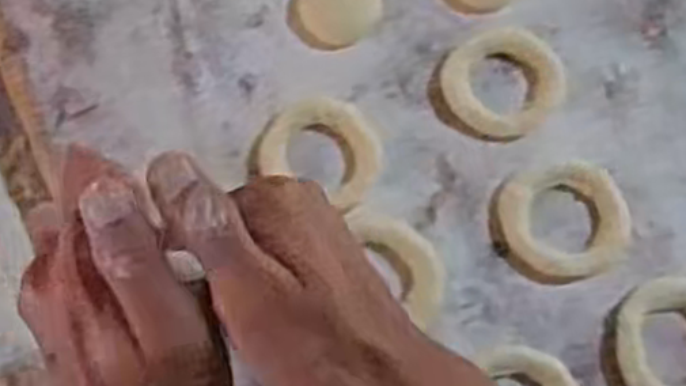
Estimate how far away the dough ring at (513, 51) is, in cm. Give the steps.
Edge pixels: (434, 85), (566, 85)
Physical size ≈ 6.7 cm
Size in the image = 566 - 434 = 132 px
Focal length ≈ 1040 px
Distance = focal length × physical size / size in the image = 1040 × 6.7 / 132 = 52.8 cm
